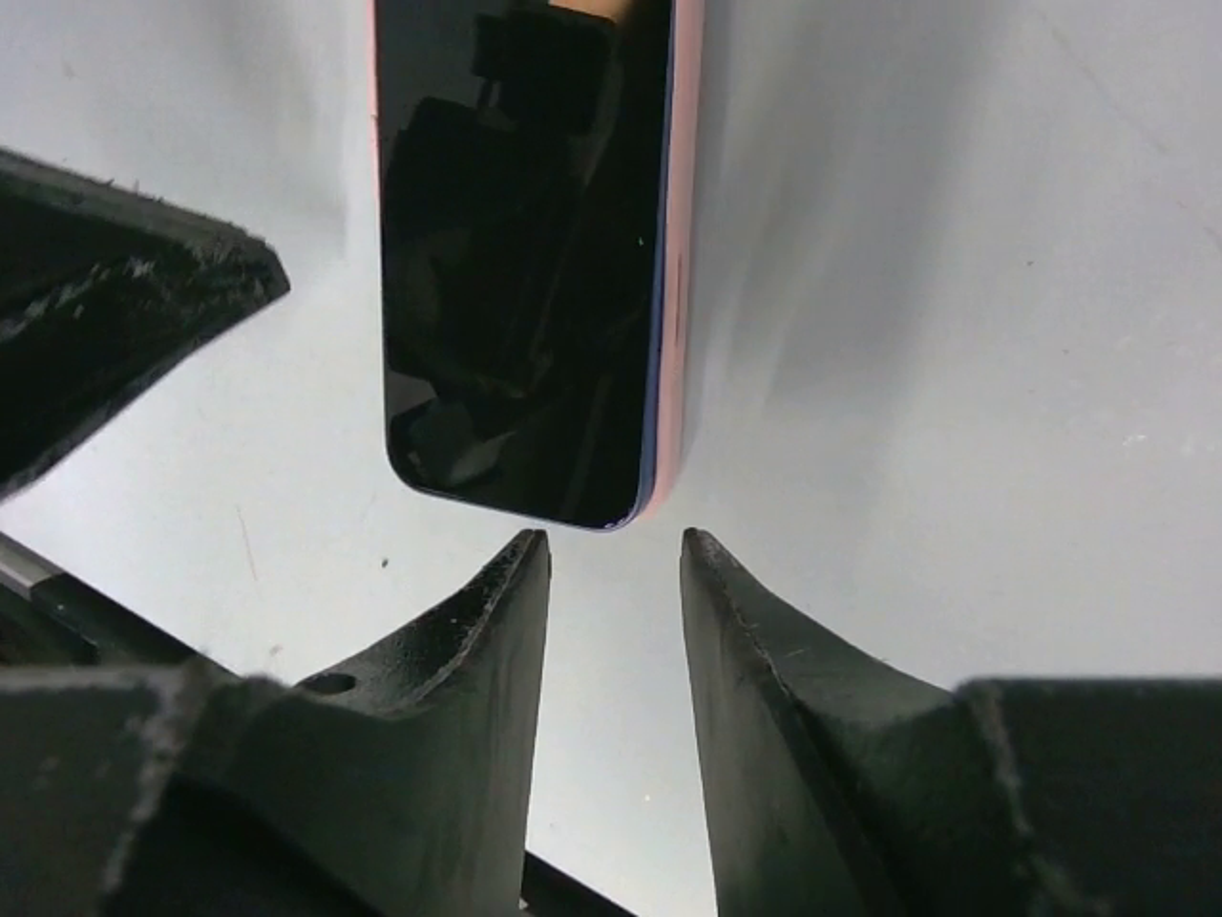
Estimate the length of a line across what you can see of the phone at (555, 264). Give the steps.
Physical span ≈ 7.3 cm
Endpoints: (382, 264), (688, 264)
Span in pixels = 688 - 382 = 306 px
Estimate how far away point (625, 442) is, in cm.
17.5
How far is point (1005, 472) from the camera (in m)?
0.155
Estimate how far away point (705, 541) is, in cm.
13.4
